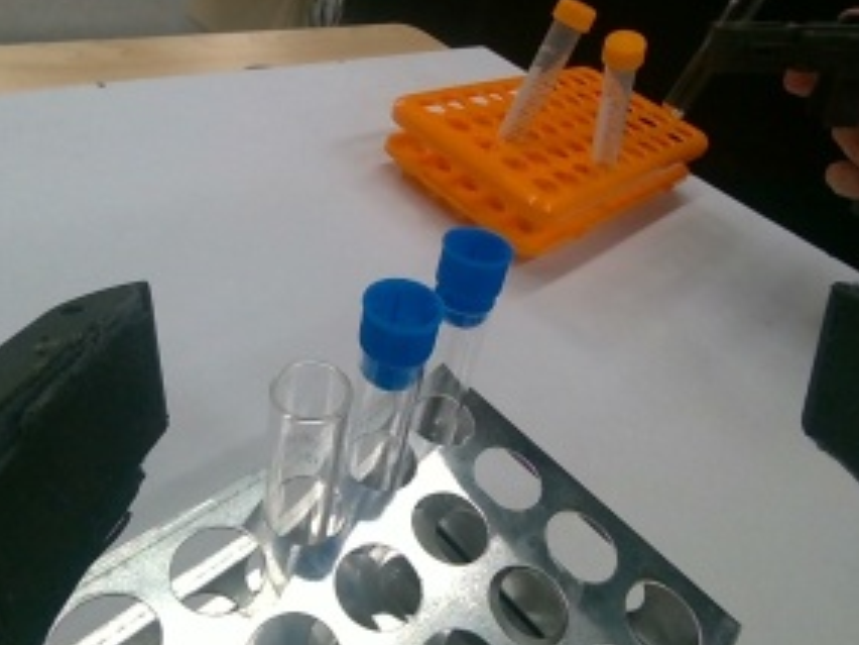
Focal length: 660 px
1. In pixel coordinates with the origin at the top-left and y increasing downward, which has the smaller y value: the orange-capped tube seen at (573, 13) or the blue cap seen at (397, 301)?
the orange-capped tube
2. In the camera's view, which way would the blue cap seen at (397, 301) need to slide to line up with the orange-capped tube seen at (573, 13): right or left?
right
3. If the picture were rotated 270 degrees clockwise, would the orange-capped tube seen at (573, 13) appear below or above the blue cap seen at (397, 301)?
above
